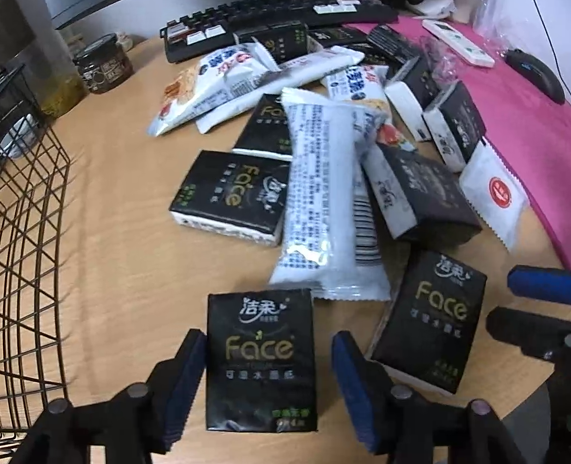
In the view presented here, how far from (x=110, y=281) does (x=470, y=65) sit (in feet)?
1.405

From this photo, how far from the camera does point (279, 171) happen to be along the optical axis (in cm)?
15.3

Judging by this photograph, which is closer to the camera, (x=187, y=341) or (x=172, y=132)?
(x=187, y=341)

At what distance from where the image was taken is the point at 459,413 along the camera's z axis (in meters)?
0.060

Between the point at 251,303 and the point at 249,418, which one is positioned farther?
the point at 251,303

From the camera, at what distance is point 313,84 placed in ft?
0.728

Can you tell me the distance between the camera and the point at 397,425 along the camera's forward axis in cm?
5.9

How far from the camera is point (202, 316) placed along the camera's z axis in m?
0.139

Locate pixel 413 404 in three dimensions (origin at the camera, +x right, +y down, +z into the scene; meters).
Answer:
(0.038, 0.048, 0.064)

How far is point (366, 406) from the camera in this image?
0.070 metres

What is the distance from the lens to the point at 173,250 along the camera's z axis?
15.9 centimetres

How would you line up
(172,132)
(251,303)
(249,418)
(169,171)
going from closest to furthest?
(249,418)
(251,303)
(169,171)
(172,132)

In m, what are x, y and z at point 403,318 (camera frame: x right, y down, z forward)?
(0.053, 0.037, 0.114)

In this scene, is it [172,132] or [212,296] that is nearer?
[212,296]

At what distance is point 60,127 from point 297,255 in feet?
1.117

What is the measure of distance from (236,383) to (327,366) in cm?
4.6

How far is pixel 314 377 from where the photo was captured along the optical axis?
10.2cm

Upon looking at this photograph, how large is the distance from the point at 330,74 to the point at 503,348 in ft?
0.754

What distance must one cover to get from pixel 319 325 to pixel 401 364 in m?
0.046

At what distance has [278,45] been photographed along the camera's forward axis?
21.9 cm

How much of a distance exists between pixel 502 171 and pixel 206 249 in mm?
213

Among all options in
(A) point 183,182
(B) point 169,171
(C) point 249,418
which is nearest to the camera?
(C) point 249,418

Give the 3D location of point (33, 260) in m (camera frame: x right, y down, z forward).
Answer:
(-0.206, 0.017, 0.164)
